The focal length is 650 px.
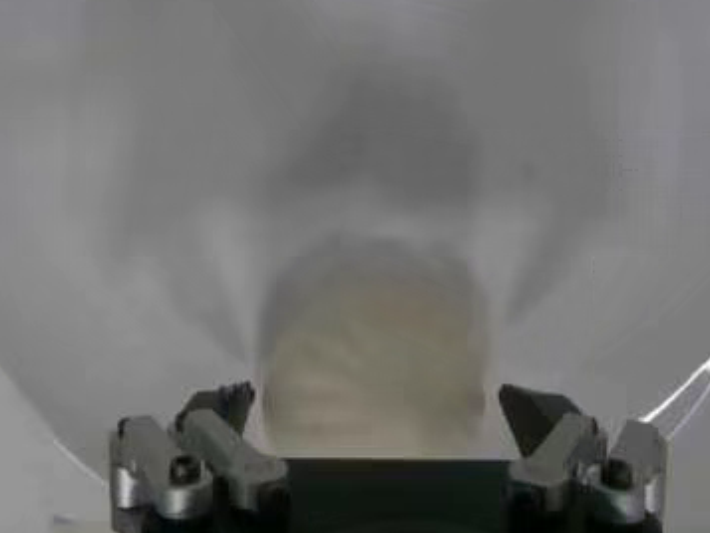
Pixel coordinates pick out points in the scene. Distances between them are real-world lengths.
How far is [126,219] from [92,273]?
2.2 centimetres

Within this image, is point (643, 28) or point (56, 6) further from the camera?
point (643, 28)

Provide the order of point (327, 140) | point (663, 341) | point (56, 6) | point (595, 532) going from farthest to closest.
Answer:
point (663, 341) → point (327, 140) → point (56, 6) → point (595, 532)

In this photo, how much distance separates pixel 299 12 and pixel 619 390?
0.20m

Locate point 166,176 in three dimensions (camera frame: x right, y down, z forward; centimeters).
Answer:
(-6.6, -3.2, 22.6)

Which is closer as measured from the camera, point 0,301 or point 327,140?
point 0,301

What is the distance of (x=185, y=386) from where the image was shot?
23.5cm

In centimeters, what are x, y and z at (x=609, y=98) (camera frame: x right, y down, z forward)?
(10.1, -6.7, 25.6)

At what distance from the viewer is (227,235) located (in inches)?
9.26

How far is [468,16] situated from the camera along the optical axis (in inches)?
9.50

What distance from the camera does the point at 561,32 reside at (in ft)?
0.81

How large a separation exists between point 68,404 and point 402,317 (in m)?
0.12

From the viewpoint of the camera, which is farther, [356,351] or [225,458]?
[356,351]

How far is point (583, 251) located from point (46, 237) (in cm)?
20.1

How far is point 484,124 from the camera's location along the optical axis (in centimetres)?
25.0

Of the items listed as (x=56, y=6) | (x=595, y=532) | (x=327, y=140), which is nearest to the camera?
(x=595, y=532)

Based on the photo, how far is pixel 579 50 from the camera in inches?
9.87

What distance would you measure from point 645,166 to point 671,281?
0.05m

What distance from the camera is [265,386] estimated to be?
0.24m

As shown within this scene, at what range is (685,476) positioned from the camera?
296mm

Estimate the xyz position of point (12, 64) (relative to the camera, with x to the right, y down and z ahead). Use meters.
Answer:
(-0.109, -0.064, 0.202)

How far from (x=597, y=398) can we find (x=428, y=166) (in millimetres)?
119

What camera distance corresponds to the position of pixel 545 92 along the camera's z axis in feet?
0.83
